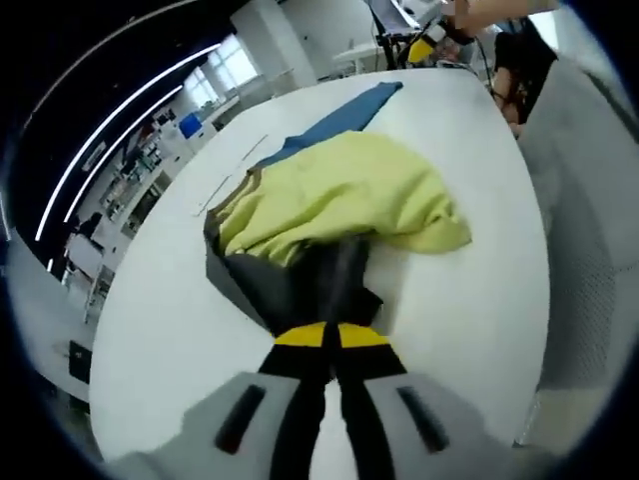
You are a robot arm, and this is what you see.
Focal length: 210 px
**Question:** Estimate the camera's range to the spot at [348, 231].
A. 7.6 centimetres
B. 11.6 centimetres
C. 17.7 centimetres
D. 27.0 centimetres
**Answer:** C. 17.7 centimetres

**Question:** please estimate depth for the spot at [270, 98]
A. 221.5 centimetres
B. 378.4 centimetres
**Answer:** A. 221.5 centimetres

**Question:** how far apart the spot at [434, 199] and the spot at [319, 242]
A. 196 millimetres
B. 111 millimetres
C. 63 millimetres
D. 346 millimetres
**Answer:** B. 111 millimetres

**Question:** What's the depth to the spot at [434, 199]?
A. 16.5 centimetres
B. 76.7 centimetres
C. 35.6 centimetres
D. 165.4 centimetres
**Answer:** A. 16.5 centimetres

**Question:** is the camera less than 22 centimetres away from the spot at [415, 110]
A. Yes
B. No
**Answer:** B. No

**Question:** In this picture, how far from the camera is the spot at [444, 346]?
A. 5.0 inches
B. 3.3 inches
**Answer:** A. 5.0 inches

